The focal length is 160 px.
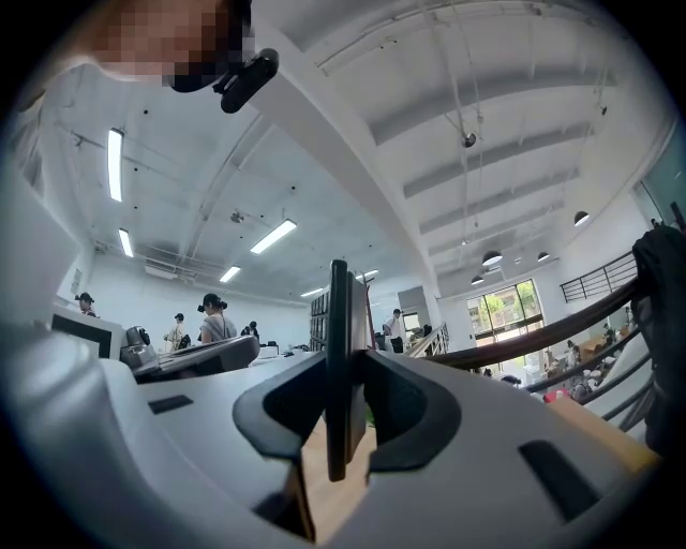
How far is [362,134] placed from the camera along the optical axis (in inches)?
70.02

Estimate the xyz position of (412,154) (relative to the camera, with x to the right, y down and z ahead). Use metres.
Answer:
(1.197, -2.155, 2.435)

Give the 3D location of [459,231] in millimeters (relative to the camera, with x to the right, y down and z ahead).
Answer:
(3618, -1354, 4478)

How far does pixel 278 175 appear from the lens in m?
2.44

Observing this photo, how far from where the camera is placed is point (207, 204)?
239.8 centimetres

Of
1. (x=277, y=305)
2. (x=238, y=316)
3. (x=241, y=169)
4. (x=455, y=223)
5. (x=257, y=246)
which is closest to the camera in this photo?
(x=241, y=169)

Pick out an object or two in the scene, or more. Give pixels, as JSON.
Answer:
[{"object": "calculator", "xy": [339, 354]}]

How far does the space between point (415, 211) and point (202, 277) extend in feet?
21.80

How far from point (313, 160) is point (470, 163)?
3.12 m

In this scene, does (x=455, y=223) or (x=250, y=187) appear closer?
(x=250, y=187)

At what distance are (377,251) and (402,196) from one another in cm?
254.1

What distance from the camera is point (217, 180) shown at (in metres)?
1.89

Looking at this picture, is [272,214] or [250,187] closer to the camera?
[250,187]

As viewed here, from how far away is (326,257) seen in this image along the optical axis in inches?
222.57

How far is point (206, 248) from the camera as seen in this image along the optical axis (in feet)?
12.50

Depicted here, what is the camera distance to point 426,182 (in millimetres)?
2960

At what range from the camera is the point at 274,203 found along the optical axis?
9.927ft

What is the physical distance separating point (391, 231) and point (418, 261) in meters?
1.20
